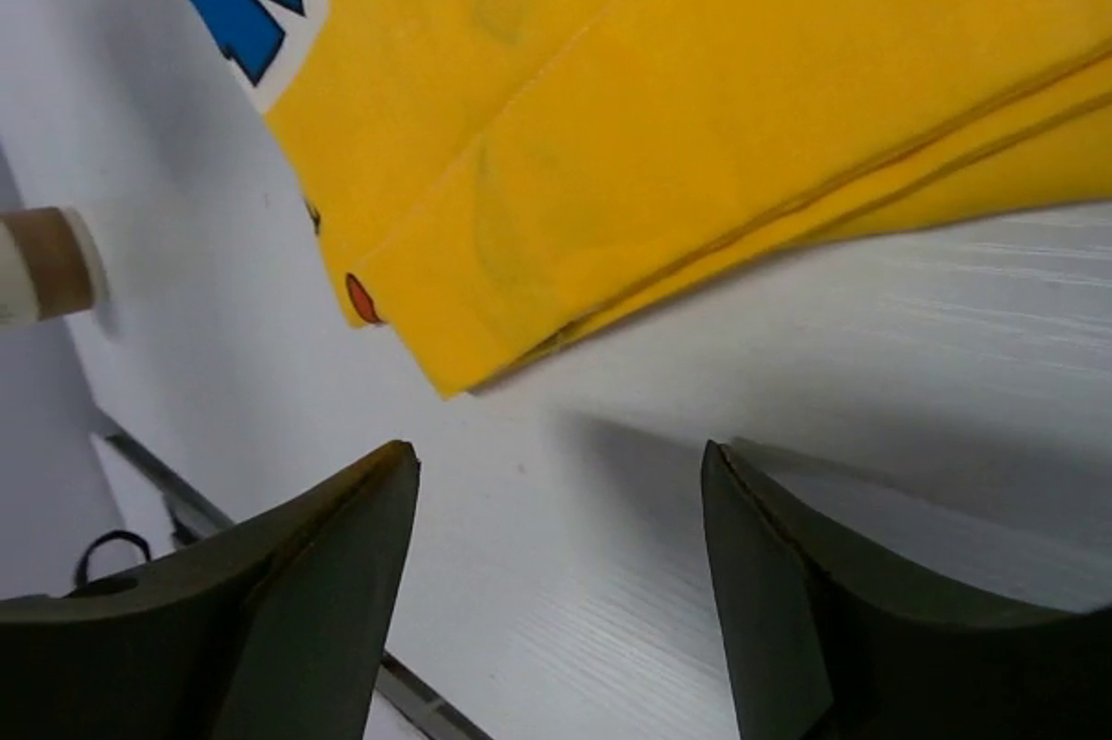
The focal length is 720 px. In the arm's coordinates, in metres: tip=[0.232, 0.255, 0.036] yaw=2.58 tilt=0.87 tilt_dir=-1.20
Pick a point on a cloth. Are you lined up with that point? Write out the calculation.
Cloth: at (542, 129)
Where the gripper would land if it went straight down: (635, 422)
Offset right in the image ≈ -0.013 m
Offset up in the image ≈ 0.064 m
Image right, in the arm's axes = (cos(yaw), sin(yaw)) = (cos(2.58), sin(2.58)) = (-0.846, 0.533)
Image up, in the arm's axes = (-sin(yaw), cos(yaw)) = (-0.533, -0.846)
Move = offset right × image right + offset up × image up = -0.013 × (-0.846, 0.533) + 0.064 × (-0.533, -0.846) = (-0.023, -0.061) m
New position = tip + move = (0.232, 0.255) + (-0.023, -0.061) = (0.209, 0.194) m
Distance to move = √((-0.023)² + (-0.061)²) = 0.065 m
Lined up (within 0.02 m)? 0.065 ≥ 0.02, so no
